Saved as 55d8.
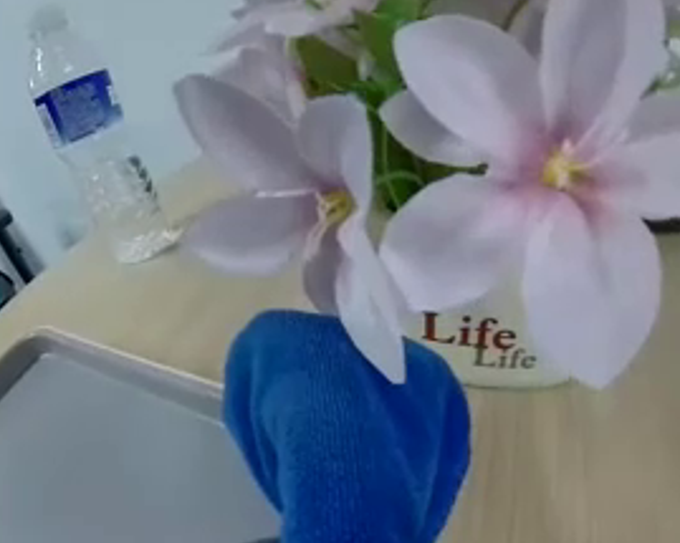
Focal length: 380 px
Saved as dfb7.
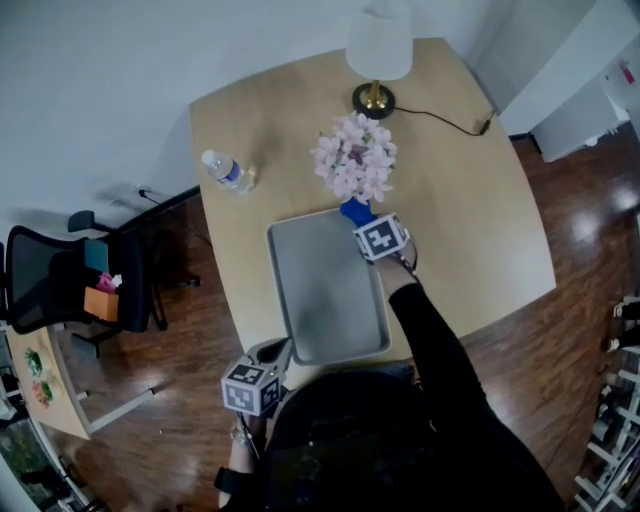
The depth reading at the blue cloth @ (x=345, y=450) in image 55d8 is 87 mm.
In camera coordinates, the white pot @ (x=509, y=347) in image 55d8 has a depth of 148 mm.
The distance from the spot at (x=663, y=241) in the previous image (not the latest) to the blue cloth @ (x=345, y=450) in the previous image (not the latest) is 308 mm.
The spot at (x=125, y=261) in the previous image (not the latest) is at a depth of 344 mm.
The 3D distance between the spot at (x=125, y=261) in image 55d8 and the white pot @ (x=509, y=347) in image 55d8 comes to 341 mm.
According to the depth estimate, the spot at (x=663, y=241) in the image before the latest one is 247 mm from the camera.
